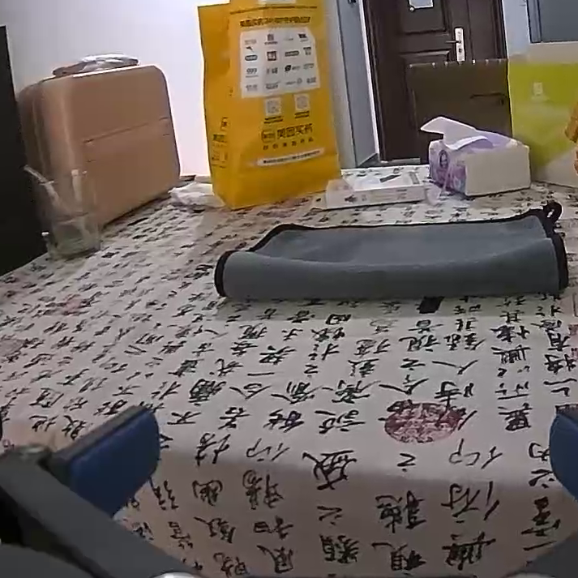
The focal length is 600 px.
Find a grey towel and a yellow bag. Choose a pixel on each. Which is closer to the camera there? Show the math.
Grey towel: at (515, 254), depth ~ 46.2 cm
Yellow bag: at (271, 138), depth ~ 83.2 cm
Compare the depths: 46.2 < 83.2
Closer to the camera: grey towel
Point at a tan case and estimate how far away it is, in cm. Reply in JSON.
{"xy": [104, 123], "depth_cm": 82.3}
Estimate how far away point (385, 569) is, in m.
0.290
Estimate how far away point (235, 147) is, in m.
0.827
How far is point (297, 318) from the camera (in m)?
0.474
